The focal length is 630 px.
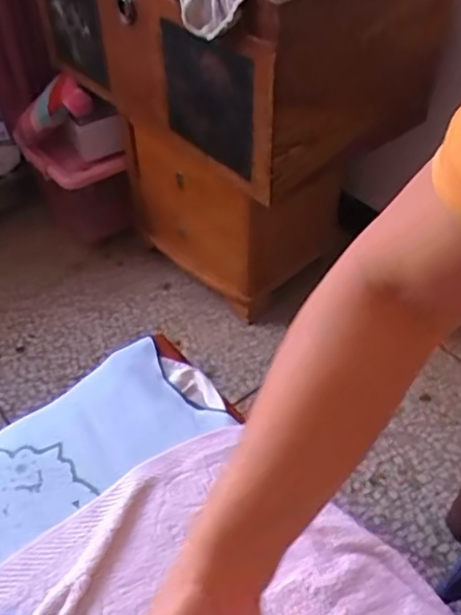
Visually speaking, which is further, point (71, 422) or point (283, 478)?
point (71, 422)

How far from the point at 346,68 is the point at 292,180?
0.21 m

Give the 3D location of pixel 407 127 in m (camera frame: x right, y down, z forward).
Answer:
(0.381, -0.386, 1.327)

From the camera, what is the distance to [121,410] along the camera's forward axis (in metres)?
0.83

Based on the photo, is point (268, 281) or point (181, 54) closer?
point (181, 54)

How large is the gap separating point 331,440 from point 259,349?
1201 millimetres

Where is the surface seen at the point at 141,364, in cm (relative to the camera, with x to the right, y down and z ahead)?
(-12.5, 8.0, 88.8)

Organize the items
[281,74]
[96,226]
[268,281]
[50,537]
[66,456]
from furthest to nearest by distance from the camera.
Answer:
[96,226]
[268,281]
[281,74]
[66,456]
[50,537]

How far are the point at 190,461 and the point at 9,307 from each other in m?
1.10

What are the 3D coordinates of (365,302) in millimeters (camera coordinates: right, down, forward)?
(82, -3, 375)

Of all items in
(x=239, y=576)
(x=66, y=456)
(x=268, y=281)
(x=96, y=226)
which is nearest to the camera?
(x=239, y=576)

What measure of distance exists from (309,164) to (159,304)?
0.68 metres

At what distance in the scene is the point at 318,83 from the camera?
40.37 inches

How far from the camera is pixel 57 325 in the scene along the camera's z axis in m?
1.63

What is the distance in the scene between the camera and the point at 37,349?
1.57 m

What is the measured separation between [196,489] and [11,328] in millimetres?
1058

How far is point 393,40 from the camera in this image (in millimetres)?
1091

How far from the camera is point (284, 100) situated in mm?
999

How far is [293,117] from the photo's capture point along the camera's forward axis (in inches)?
40.90

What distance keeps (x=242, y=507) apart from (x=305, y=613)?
31.8 centimetres

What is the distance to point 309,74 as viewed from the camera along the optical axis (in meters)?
0.99

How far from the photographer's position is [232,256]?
5.094ft

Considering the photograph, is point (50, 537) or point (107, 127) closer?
point (50, 537)
